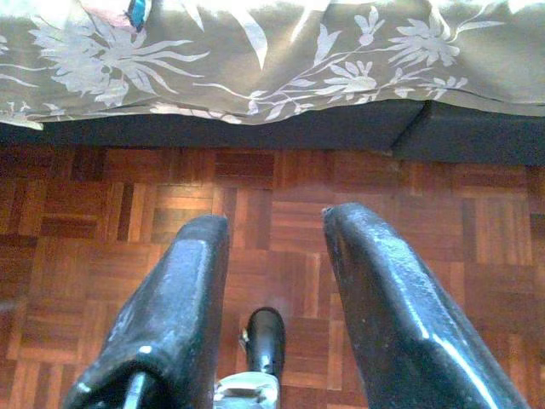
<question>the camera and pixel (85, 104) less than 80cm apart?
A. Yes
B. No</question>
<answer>A</answer>
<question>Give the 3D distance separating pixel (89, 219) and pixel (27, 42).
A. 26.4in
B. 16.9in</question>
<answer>B</answer>
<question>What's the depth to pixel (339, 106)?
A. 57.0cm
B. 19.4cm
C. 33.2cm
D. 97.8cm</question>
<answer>A</answer>
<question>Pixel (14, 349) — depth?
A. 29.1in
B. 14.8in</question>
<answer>A</answer>
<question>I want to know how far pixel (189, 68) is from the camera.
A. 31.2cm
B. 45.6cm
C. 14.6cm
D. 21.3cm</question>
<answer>B</answer>
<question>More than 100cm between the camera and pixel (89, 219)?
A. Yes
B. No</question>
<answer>B</answer>
